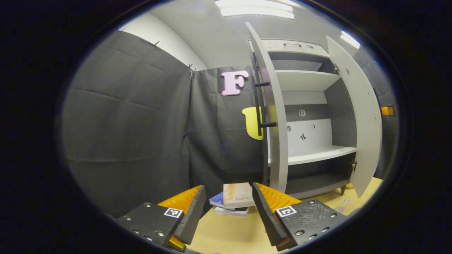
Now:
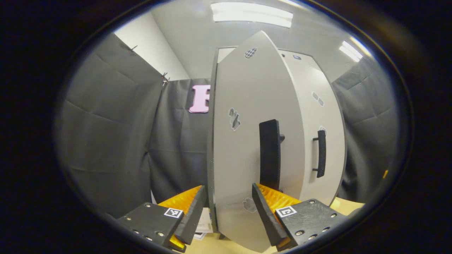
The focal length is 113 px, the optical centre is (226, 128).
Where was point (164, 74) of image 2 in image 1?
[189, 66]
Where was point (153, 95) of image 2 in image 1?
[184, 83]
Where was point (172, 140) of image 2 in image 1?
[210, 121]
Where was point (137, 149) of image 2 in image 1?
[176, 132]
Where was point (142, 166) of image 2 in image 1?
[180, 148]
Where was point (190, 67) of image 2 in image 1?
[207, 59]
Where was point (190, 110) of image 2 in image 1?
[223, 93]
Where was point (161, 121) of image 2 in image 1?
[196, 106]
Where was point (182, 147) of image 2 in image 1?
[220, 127]
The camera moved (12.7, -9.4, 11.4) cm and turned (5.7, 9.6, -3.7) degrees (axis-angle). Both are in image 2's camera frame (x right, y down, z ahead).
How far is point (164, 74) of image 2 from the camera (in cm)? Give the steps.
Same point in image 1: (189, 66)
Lens distortion: too large to triangulate
Estimated depth ≈ 103.0 cm
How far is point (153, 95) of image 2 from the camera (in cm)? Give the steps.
Same point in image 1: (184, 83)
Lens distortion: too large to triangulate
Estimated depth ≈ 86.4 cm
